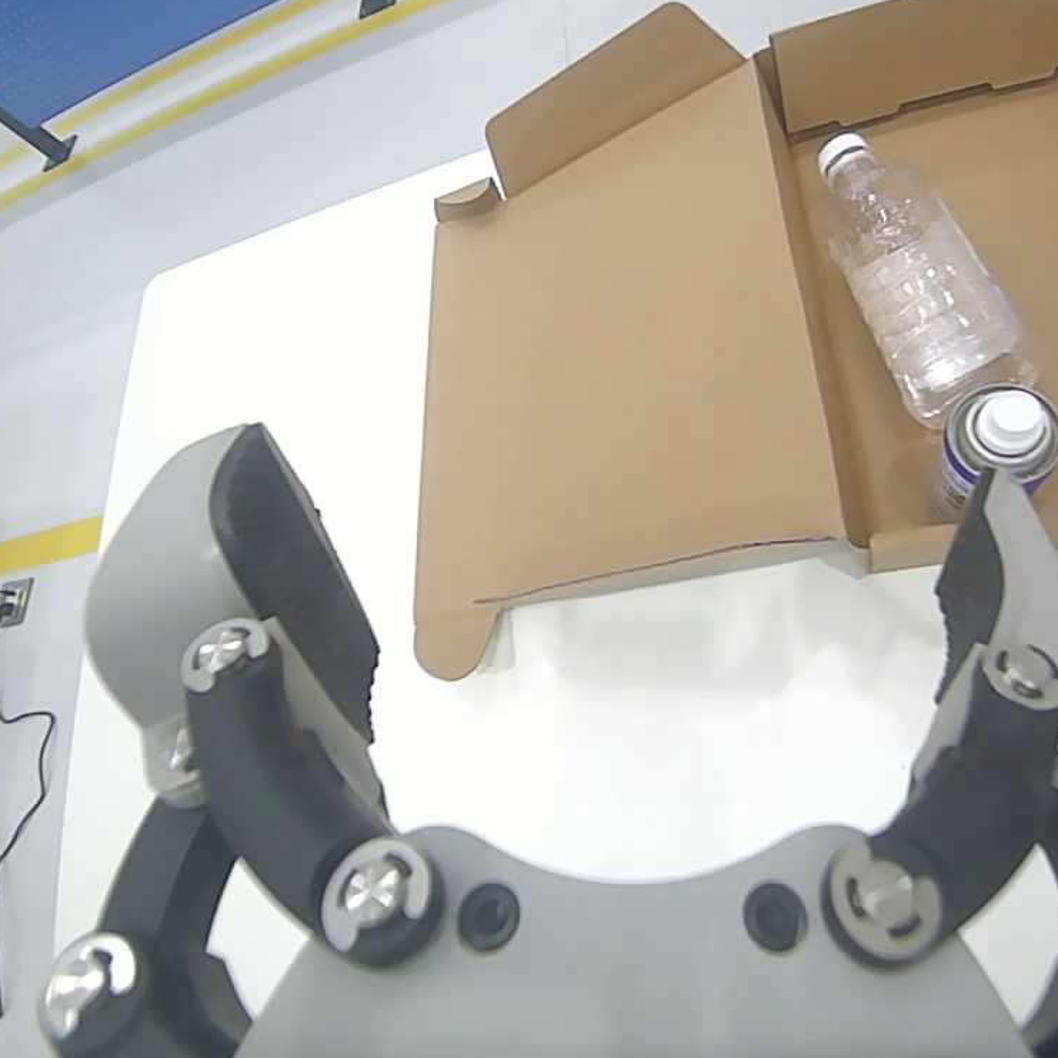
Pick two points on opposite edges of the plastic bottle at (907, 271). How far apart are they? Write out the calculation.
Actual span ≈ 6.2 cm
Opposite edges: (856, 297), (970, 242)
Span in pixels = √((970 − 856)² + (297 − 242)²) = 127 px
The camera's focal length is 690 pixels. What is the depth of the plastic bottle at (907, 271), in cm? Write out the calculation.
Distance = focal length × actual span / span in pixels = 690 × 6.2 / 127 = 33.7 cm
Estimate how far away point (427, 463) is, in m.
0.46
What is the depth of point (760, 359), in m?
0.35
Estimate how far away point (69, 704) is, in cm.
143.8
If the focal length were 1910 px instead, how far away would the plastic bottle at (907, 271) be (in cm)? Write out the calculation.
Distance = focal length × actual span / span in pixels = 1910 × 6.2 / 127 = 93.2 cm
